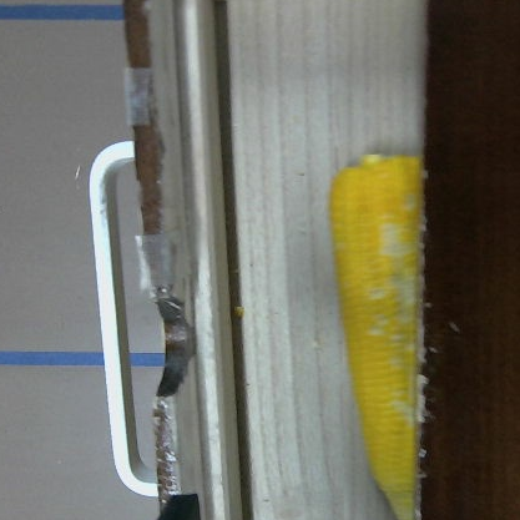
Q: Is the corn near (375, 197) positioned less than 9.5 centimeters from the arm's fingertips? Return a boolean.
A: false
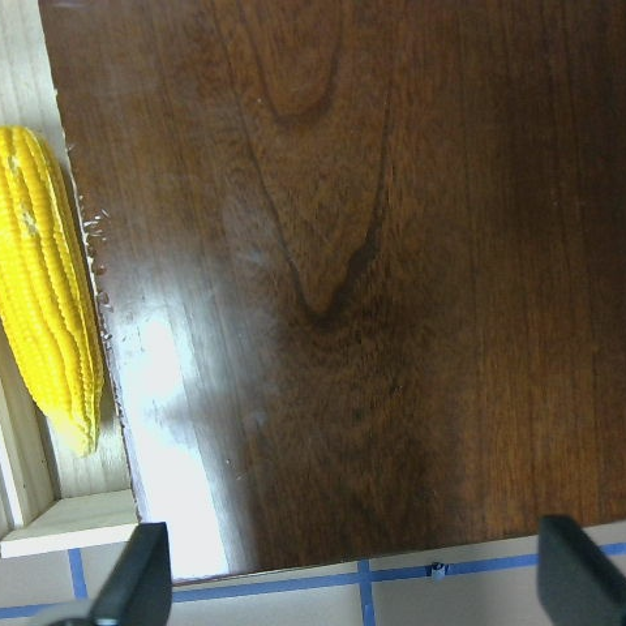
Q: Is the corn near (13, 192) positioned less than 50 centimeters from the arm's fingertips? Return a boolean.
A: true
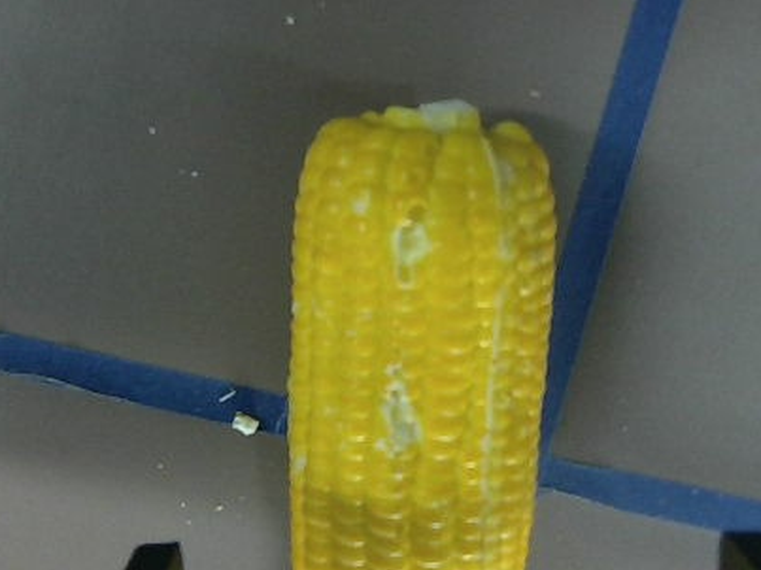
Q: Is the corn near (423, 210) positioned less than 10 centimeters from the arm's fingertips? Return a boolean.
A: true
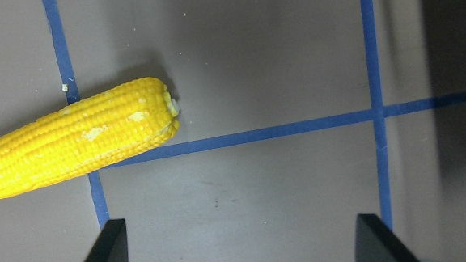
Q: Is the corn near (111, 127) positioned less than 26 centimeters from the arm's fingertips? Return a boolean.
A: true
